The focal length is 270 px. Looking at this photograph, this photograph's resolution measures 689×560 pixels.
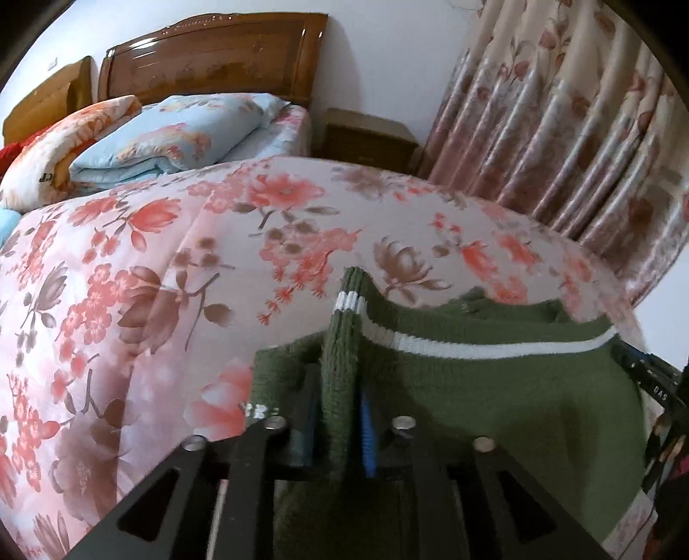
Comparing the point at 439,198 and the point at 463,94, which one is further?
the point at 463,94

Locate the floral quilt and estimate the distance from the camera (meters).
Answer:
(172, 275), 0.162 meters

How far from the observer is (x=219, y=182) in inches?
9.29

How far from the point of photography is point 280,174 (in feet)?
0.872

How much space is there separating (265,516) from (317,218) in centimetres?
22.3

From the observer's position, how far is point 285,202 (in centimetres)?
23.7

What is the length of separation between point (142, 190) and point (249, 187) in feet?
0.432

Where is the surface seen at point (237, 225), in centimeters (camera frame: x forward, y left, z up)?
(20.6, 8.6, 6.3)

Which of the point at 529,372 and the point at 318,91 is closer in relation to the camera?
the point at 529,372

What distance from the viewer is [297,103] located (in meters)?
1.149

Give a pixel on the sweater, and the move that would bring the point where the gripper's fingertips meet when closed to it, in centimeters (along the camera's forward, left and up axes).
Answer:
[495, 387], offset (-0.3, -9.0, -1.5)

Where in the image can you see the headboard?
(211,56)

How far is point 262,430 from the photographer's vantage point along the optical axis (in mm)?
74

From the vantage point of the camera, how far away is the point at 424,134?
136.8cm

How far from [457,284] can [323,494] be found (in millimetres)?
192

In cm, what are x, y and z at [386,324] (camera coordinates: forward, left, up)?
(14.7, -2.7, -1.3)

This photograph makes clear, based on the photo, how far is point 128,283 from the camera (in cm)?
14.6

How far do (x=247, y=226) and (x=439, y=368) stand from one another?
180mm

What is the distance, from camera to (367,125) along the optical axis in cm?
116.4

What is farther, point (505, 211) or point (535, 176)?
point (535, 176)
